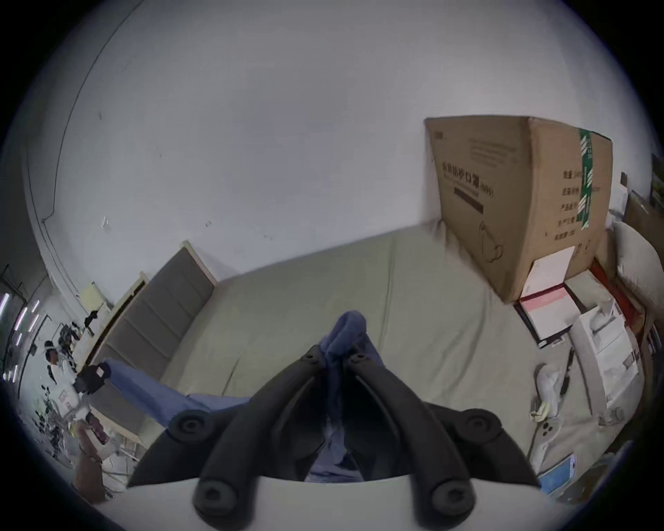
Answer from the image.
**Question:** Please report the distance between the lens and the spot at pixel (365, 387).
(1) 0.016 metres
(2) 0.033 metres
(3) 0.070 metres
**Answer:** 3

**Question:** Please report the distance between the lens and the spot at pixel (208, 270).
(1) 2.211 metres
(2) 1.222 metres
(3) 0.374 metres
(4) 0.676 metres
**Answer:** 2

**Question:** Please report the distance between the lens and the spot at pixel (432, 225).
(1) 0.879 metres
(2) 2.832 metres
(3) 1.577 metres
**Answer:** 1

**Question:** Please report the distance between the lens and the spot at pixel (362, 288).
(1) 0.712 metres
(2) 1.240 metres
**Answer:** 1

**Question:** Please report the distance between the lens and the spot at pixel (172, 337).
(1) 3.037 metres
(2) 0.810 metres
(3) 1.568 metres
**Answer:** 2

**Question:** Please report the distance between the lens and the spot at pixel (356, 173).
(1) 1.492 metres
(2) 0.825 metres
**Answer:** 2

